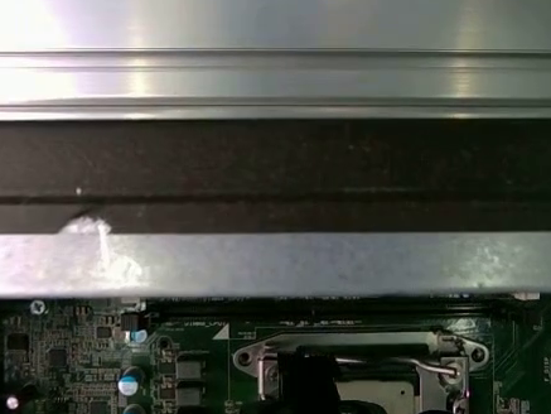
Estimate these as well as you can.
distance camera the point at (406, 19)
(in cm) Approximately 22.5 cm
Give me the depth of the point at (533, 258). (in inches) Approximately 2.1 in
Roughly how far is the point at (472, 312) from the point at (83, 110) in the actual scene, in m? Approximately 0.192 m
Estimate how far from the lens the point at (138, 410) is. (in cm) Approximately 20.3 cm
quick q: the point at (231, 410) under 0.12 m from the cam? No
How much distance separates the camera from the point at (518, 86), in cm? Approximately 22.8 cm
